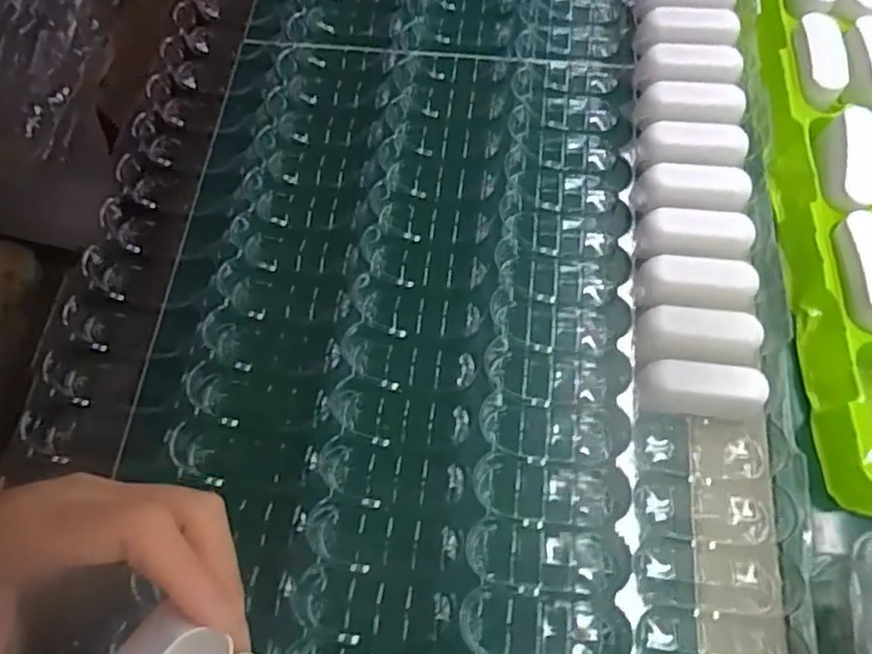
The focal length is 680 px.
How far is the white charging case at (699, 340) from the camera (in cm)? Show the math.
Edges: (635, 333), (763, 336)
Real size ≈ 6.9 cm
Size in the image = √((763 - 635)² + (336 - 333)²) = 128 px
Depth = focal length × real size / size in the image = 680 × 6.9 / 128 = 36.7 cm
